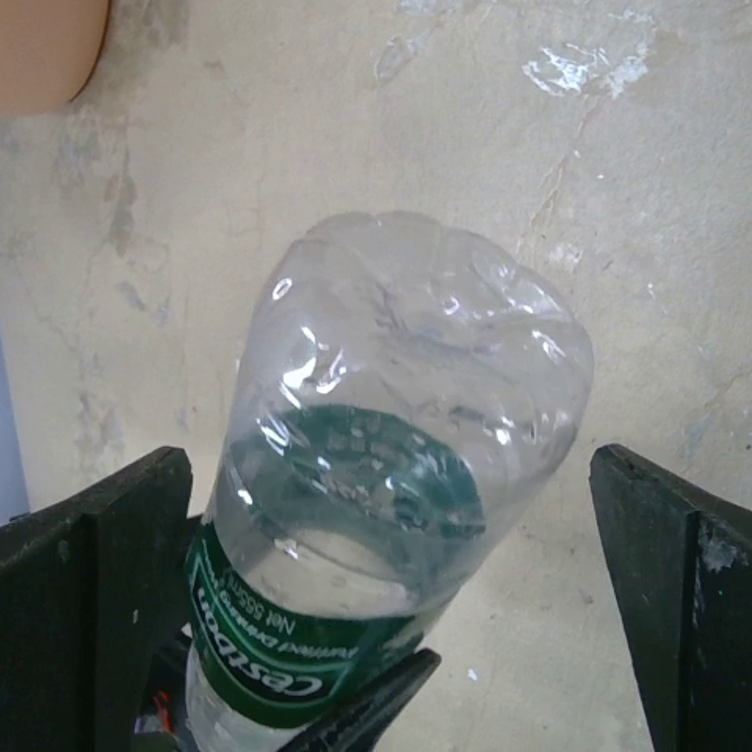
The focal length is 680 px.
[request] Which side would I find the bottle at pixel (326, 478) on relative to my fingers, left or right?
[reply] left
